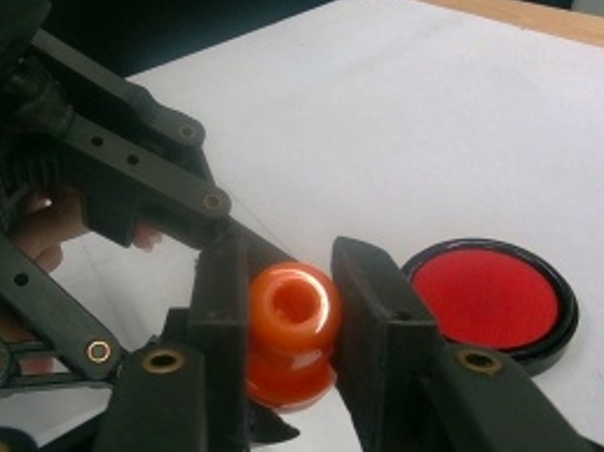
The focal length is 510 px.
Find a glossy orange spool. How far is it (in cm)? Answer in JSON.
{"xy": [296, 305], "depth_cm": 9.3}
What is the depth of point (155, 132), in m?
0.14
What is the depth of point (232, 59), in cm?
47.0
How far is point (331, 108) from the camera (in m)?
0.37
